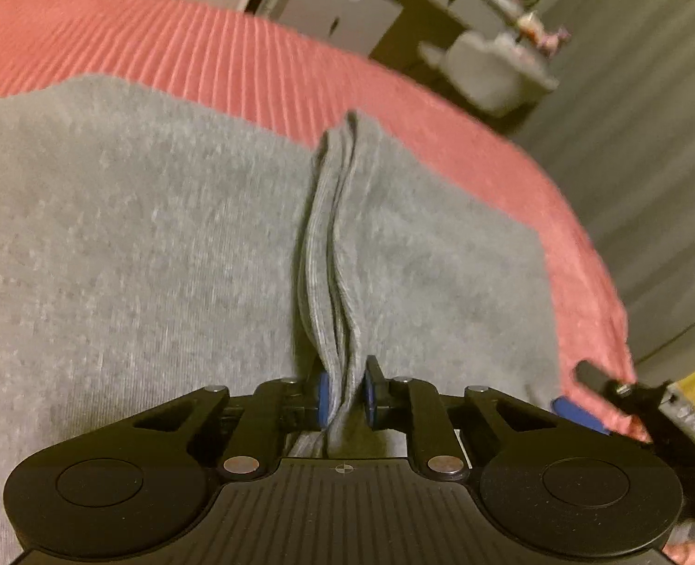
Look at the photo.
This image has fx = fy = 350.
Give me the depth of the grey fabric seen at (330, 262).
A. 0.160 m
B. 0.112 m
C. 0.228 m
A
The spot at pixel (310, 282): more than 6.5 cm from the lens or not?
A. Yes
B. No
A
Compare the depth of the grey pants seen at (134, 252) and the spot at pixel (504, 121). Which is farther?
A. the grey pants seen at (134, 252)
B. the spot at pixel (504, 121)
B
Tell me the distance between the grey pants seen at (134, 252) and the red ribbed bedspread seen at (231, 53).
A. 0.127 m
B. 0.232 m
B
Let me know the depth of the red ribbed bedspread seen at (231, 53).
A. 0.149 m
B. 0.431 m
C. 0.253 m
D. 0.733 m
C
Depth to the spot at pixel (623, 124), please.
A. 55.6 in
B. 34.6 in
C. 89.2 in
B
